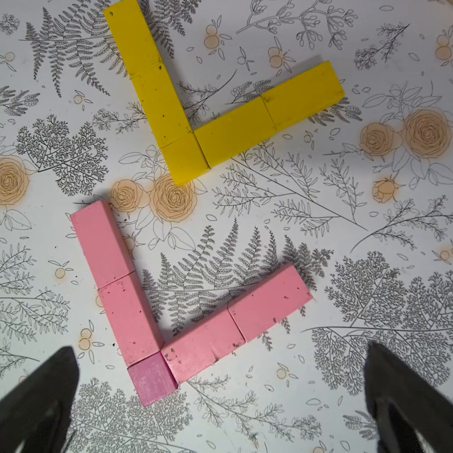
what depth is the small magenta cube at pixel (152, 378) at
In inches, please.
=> 8.9 inches
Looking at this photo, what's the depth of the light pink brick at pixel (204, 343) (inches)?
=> 8.9 inches
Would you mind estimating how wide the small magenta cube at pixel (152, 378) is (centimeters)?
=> 3.0 centimeters
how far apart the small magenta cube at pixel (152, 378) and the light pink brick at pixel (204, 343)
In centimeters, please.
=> 4.8 centimeters
